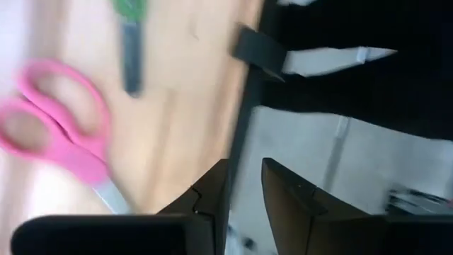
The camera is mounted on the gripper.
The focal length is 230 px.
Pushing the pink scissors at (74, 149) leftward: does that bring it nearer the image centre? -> no
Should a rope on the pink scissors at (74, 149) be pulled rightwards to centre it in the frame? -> yes
